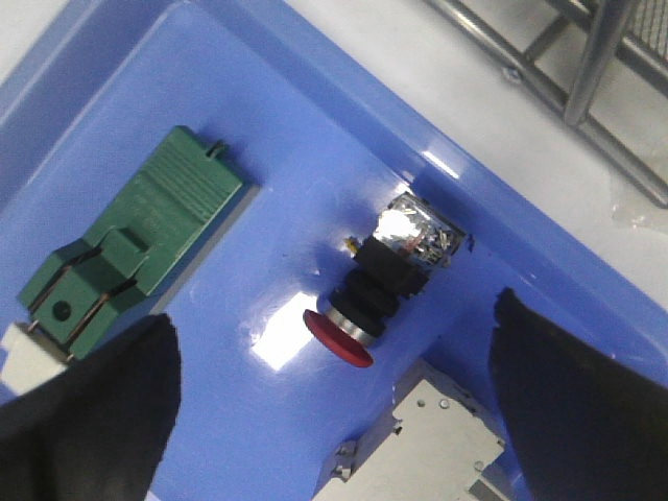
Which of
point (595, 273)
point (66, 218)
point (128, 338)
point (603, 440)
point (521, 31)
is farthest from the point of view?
point (66, 218)

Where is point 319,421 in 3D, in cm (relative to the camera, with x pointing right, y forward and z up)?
(-0.7, 25.5, -9.6)

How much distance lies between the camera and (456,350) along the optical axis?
0.247 metres

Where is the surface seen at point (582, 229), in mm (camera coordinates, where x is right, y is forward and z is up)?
(118, 246, -1)

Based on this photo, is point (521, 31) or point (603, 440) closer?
point (603, 440)

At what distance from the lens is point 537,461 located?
0.092 m

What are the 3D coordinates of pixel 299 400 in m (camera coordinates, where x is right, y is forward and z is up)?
(-0.018, 0.257, -0.086)

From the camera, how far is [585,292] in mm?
218

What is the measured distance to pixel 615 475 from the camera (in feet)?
0.232

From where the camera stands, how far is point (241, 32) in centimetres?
25.7

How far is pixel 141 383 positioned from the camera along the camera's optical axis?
90 millimetres

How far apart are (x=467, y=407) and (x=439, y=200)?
0.303 ft

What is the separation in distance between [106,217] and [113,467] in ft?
0.582

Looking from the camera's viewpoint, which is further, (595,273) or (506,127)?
(506,127)

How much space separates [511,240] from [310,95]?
118 millimetres

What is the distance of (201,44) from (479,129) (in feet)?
0.487

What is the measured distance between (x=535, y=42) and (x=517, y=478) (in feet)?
0.676

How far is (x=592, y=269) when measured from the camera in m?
0.215

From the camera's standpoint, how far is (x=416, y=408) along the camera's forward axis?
214 mm

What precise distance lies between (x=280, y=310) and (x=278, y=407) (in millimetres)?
49

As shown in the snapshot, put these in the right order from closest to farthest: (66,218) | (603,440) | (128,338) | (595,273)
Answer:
(603,440), (128,338), (595,273), (66,218)

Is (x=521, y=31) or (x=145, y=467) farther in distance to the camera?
(x=521, y=31)

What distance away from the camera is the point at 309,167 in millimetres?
258
